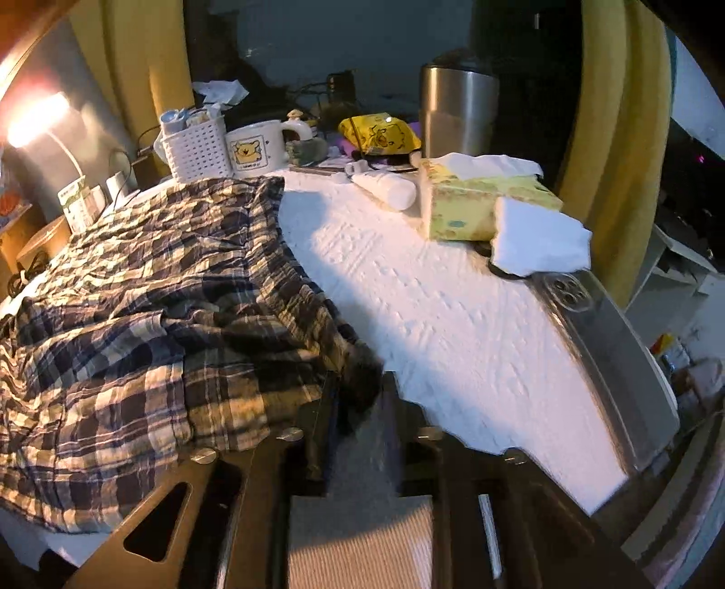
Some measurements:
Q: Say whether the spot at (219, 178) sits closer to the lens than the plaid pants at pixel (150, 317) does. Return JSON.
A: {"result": false}
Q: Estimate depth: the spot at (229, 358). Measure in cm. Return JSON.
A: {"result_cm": 13.5}
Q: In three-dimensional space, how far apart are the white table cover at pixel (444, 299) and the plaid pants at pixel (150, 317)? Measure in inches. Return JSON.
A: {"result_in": 7.5}
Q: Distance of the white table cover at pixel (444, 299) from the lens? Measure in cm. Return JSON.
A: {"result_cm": 18.2}
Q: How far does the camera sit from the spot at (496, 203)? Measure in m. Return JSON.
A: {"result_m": 0.185}
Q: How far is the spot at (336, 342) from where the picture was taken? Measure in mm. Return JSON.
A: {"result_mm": 130}
